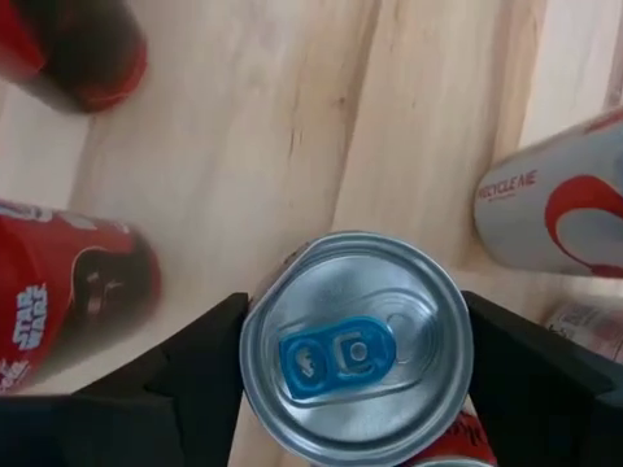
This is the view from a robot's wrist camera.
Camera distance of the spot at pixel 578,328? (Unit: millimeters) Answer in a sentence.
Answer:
The spot at pixel 578,328 lies at roughly 200 millimeters from the camera.
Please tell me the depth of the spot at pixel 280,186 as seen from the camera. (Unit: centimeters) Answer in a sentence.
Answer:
The camera sees the spot at pixel 280,186 at a depth of 22.8 centimeters.
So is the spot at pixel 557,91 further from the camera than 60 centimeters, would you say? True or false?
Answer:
False.
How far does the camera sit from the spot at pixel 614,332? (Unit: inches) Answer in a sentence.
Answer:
The spot at pixel 614,332 lies at roughly 7.0 inches from the camera.
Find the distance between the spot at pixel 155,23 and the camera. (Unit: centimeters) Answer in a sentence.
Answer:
Seen from the camera, the spot at pixel 155,23 lies at a depth of 23.0 centimeters.
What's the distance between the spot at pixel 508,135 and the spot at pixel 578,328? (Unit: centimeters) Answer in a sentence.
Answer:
The direct distance between the spot at pixel 508,135 and the spot at pixel 578,328 works out to 10.8 centimeters.
